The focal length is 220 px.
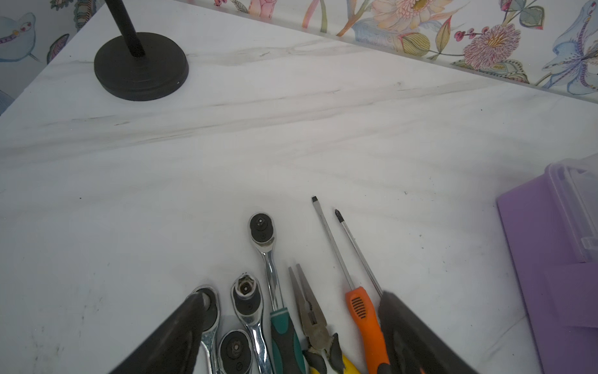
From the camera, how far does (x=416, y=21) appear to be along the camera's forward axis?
0.411m

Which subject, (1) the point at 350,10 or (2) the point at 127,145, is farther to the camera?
(1) the point at 350,10

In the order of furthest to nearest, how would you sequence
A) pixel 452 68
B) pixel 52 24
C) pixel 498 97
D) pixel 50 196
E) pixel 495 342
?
pixel 452 68 → pixel 498 97 → pixel 52 24 → pixel 495 342 → pixel 50 196

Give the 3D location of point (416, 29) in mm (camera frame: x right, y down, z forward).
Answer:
(227, -285, 422)

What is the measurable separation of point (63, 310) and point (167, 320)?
0.629 feet

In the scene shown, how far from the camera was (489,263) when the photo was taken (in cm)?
27.0

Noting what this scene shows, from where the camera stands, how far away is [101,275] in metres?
0.193

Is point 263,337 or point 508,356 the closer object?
point 263,337

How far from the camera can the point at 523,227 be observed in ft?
0.892

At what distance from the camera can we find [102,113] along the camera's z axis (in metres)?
0.258

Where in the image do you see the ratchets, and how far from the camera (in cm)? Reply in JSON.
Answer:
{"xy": [261, 229], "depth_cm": 22.0}

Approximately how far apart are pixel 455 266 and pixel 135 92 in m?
0.438

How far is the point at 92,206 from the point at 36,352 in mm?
114

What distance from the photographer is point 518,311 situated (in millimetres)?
252

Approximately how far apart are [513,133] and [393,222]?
0.305 meters

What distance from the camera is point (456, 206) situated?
0.972 feet

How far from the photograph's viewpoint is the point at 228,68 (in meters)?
0.328

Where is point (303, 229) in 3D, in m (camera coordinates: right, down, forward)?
(0.004, 0.045, 0.245)
